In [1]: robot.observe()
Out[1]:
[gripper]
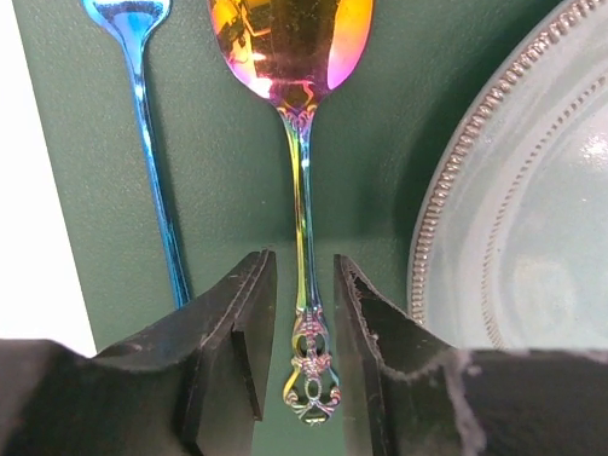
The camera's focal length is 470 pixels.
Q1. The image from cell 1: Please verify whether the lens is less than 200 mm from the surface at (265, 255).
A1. yes

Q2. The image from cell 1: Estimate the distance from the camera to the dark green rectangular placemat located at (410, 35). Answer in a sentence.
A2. It's roughly 133 mm from the lens.

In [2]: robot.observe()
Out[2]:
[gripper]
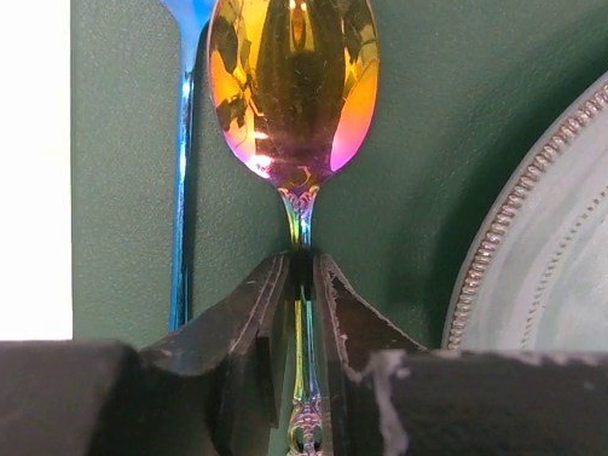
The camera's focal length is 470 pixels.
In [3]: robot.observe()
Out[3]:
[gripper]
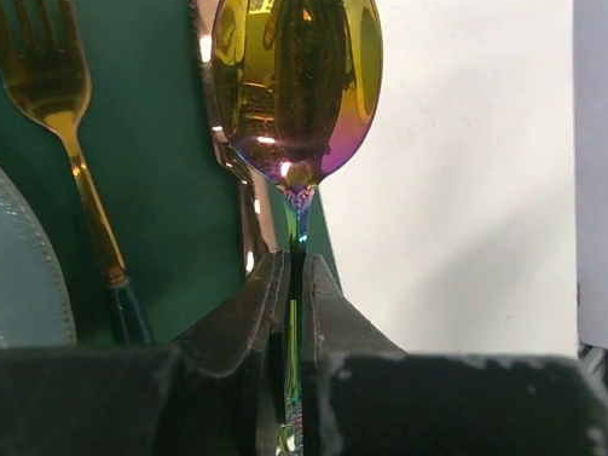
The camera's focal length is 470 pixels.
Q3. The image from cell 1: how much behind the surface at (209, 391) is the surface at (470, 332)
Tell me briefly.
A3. Roughly 110 mm.

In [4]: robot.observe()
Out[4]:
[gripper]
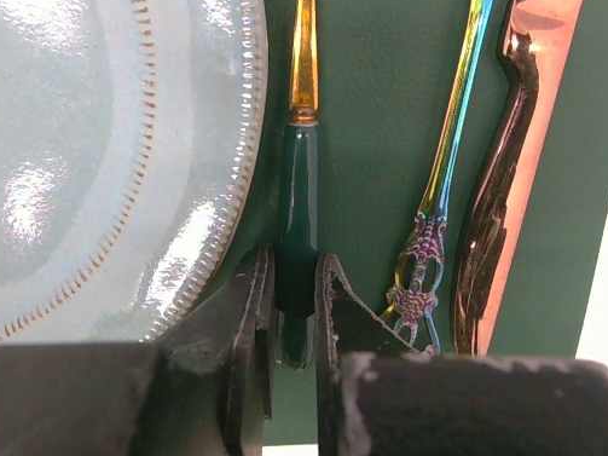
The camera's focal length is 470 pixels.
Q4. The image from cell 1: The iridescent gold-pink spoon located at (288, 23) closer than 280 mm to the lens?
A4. yes

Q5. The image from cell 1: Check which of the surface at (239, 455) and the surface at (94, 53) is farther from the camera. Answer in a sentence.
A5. The surface at (94, 53) lies farther out.

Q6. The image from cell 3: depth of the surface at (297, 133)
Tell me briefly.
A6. Maybe 120 mm.

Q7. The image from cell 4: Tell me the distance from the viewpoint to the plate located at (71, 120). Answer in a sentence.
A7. I'd estimate 124 mm.

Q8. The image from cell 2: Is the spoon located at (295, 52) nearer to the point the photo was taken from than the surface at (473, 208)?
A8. yes

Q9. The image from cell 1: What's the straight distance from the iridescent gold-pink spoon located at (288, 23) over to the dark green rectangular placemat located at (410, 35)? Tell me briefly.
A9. 40 mm

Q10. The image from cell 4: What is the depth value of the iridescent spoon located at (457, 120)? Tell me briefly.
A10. Looks like 134 mm.

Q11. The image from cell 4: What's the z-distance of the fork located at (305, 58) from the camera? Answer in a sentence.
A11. Its depth is about 125 mm.

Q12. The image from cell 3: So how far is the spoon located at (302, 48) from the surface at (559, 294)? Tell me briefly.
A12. Around 385 mm, point to point.

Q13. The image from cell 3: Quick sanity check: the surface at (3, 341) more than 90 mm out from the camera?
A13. yes

